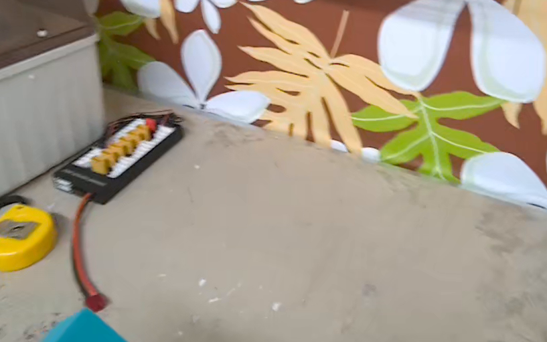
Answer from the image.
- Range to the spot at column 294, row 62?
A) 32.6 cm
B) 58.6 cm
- B
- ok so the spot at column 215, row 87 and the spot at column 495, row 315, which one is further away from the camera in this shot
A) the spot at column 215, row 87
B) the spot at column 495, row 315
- A
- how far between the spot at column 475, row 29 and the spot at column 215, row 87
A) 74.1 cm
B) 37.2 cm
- B
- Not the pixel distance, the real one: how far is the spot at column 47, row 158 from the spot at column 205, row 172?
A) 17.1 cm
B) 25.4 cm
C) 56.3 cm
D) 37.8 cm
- A
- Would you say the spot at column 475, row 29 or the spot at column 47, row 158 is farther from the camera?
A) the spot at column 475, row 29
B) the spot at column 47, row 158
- B
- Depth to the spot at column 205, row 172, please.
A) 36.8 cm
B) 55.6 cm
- B
